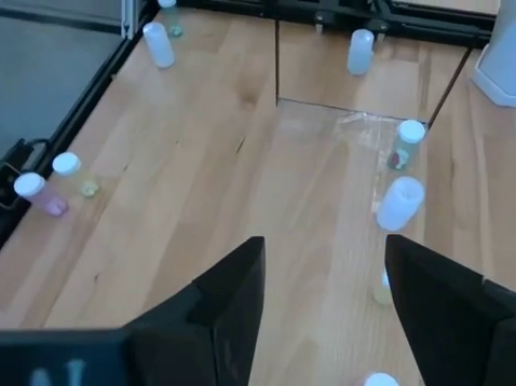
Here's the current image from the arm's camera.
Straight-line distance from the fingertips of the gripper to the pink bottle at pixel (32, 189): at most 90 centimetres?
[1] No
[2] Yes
2
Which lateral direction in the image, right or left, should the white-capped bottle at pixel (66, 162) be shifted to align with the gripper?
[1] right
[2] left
1
